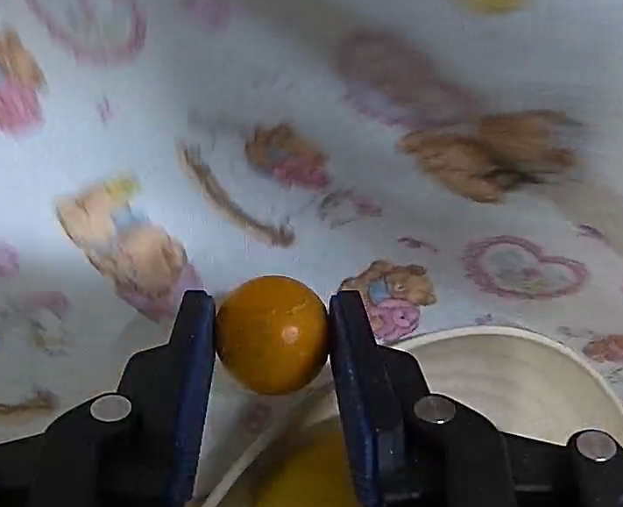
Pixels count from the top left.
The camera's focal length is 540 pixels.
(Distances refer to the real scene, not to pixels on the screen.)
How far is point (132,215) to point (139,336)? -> 3.7 cm.
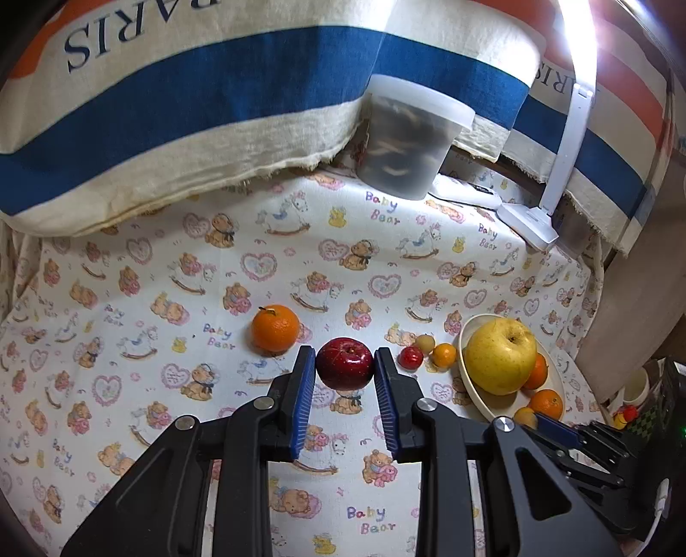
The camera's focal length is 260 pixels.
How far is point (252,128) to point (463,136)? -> 22.0 cm.
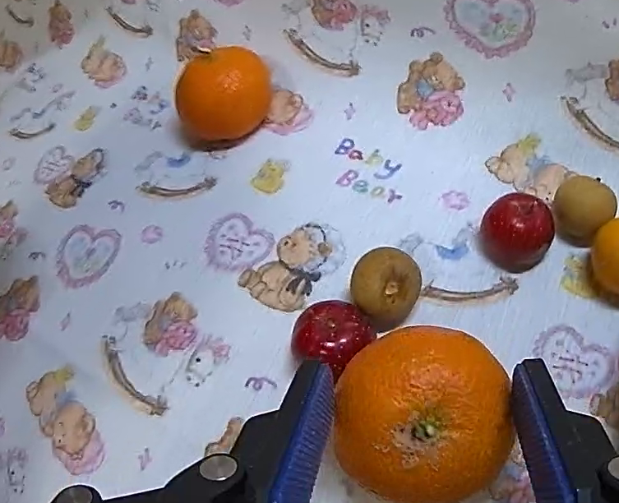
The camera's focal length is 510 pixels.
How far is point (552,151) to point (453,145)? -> 4.2 cm.
